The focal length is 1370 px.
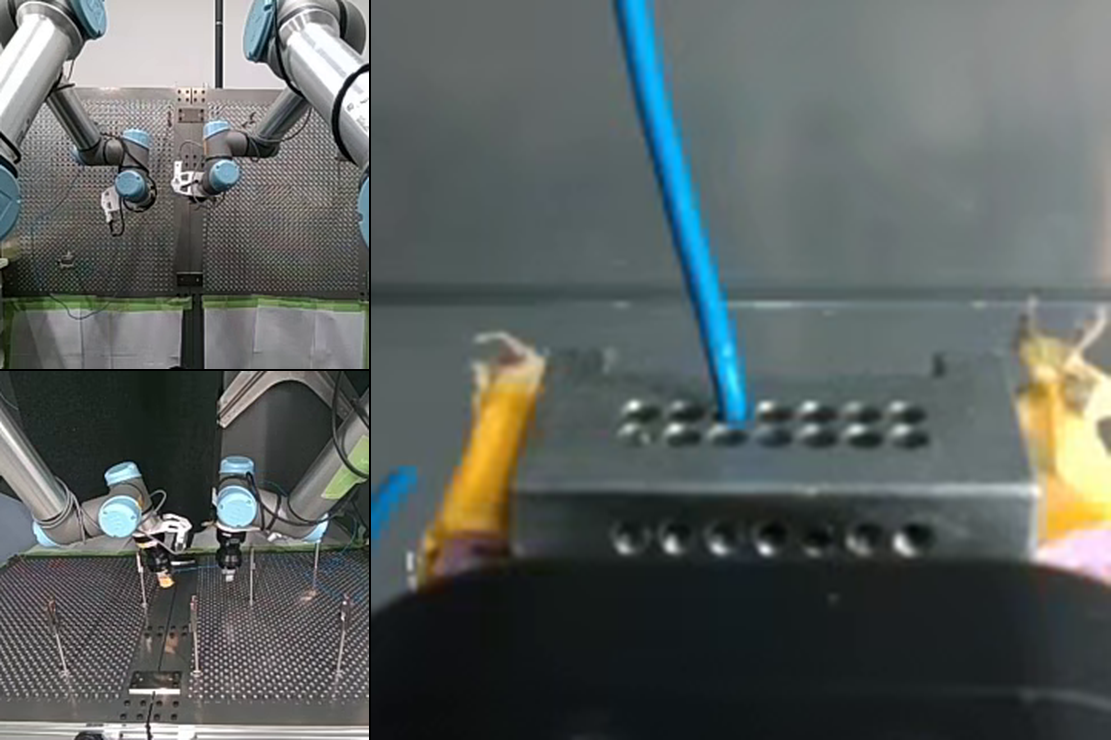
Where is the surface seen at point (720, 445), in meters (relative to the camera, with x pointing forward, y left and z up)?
(0.112, 0.002, -0.006)

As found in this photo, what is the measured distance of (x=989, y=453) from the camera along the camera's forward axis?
109 mm

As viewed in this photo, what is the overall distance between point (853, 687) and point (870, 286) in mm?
175

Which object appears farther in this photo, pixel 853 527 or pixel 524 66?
pixel 524 66

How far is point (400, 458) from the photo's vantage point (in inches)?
11.27

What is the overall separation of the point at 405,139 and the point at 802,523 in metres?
0.183

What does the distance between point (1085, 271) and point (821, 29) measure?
2.48 inches

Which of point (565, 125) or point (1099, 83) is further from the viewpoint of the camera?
point (565, 125)

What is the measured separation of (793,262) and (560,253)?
4.6 centimetres

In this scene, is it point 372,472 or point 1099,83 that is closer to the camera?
point 1099,83

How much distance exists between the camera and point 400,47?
26.3cm

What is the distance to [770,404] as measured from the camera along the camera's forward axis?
0.385 feet

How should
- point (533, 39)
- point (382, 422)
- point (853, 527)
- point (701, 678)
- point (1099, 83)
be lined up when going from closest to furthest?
point (701, 678) < point (853, 527) < point (1099, 83) < point (533, 39) < point (382, 422)

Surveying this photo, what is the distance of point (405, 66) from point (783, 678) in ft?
0.689

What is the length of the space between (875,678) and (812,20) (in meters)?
0.180

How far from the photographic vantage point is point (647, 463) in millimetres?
110

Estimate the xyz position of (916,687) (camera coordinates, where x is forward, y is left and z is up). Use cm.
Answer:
(7.9, -1.0, -1.8)

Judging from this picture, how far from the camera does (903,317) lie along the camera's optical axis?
0.249 meters

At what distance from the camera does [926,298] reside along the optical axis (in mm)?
247

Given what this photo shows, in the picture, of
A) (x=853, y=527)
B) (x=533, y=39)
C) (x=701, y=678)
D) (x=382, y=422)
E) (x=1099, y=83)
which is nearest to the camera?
(x=701, y=678)

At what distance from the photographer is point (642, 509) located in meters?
0.108

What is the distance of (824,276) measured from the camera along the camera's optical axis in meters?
0.252

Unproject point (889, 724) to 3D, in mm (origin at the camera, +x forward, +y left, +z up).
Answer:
(76, -8, -20)
